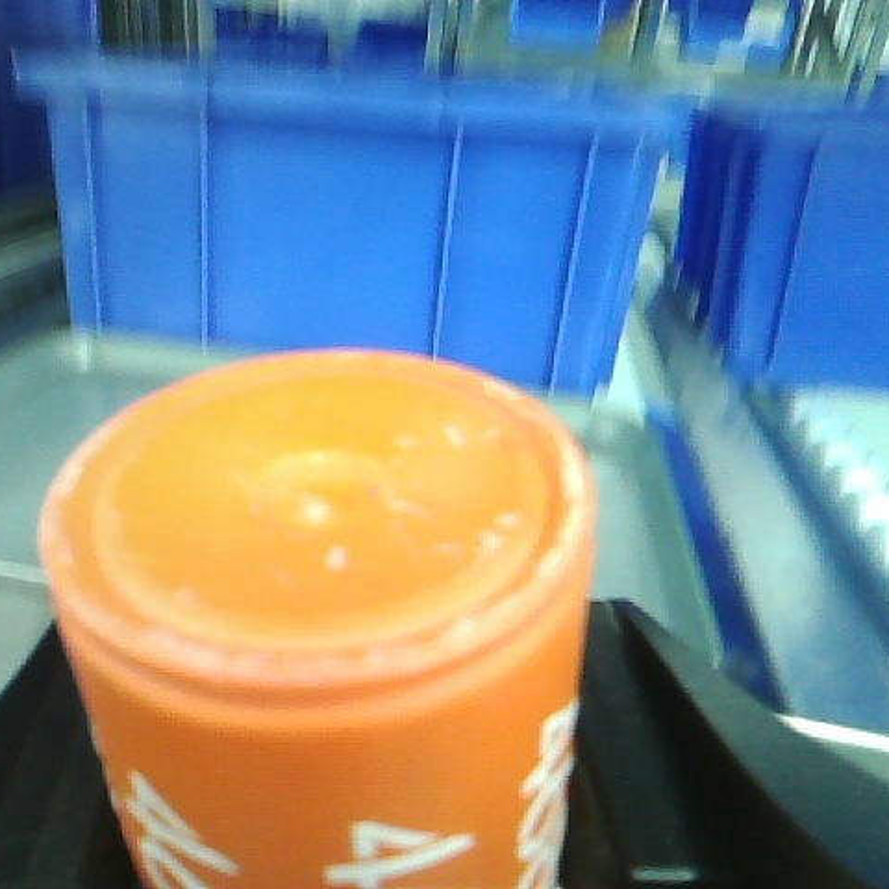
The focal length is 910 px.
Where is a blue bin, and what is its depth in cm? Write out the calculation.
Position in the image: (269, 208)
Edges: (56, 172), (638, 249)
Size in the image = sqrt((638 - 56)**2 + (249 - 172)**2) = 587 px
Physical size ~ 31.8 cm
Depth = focal length * physical size / size in the image = 910 * 31.8 / 587 = 49.3 cm
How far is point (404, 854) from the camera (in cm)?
7.0
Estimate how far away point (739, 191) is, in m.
0.612
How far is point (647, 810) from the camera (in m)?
0.095
